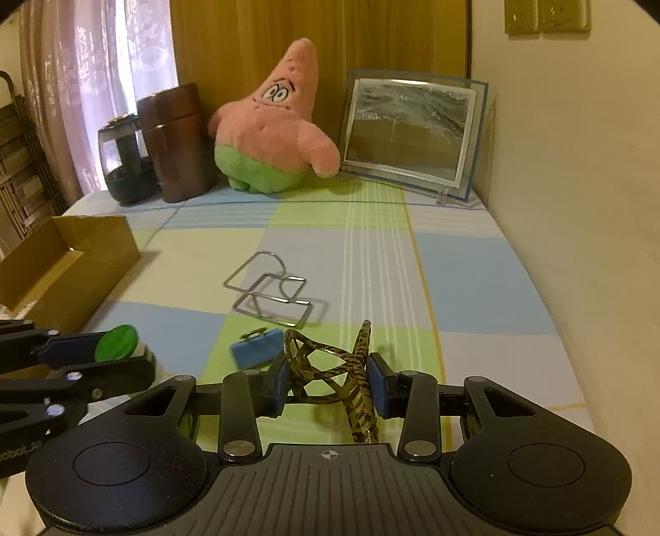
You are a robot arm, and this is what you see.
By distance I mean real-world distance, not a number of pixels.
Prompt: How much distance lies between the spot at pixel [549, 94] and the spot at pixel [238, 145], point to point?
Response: I get 14.9 inches.

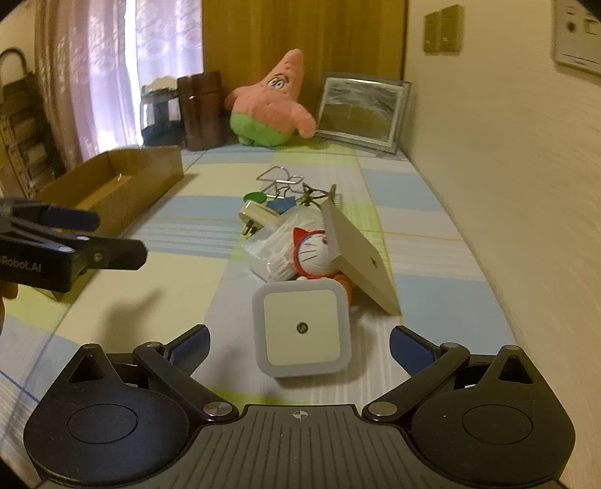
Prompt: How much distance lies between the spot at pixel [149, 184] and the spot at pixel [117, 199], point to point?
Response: I get 3.0 inches.

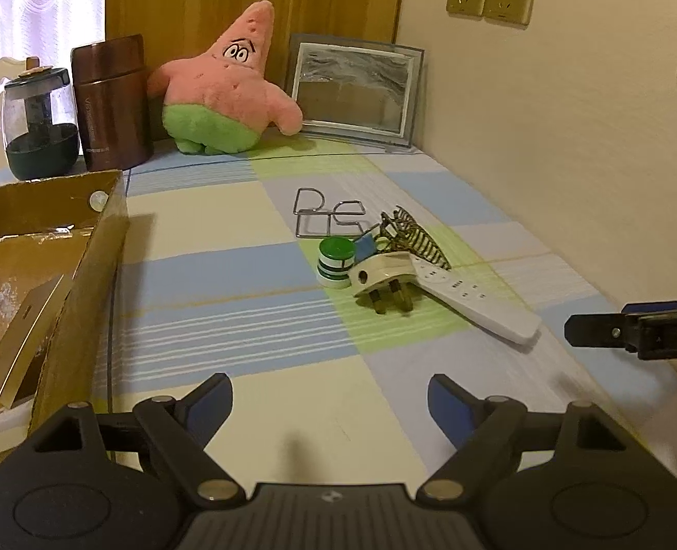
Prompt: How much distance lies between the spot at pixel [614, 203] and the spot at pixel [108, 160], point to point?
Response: I get 25.1 inches.

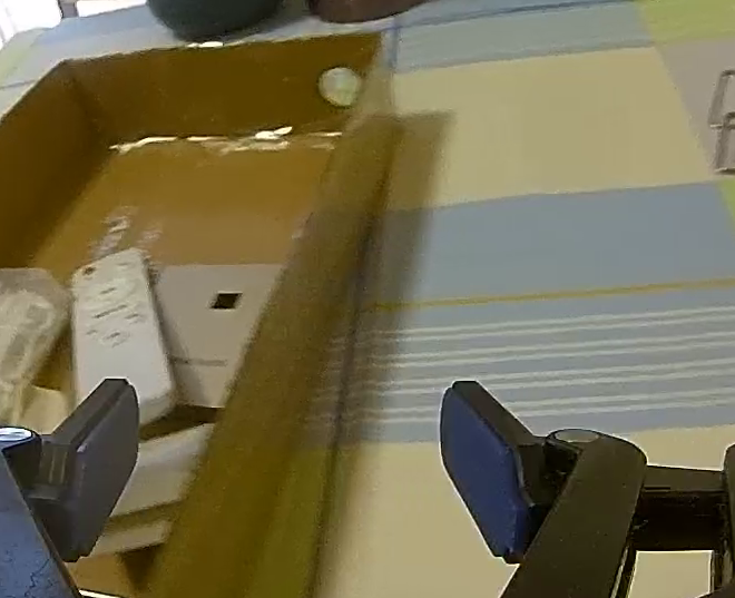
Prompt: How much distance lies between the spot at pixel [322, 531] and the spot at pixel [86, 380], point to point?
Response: I get 4.5 inches.

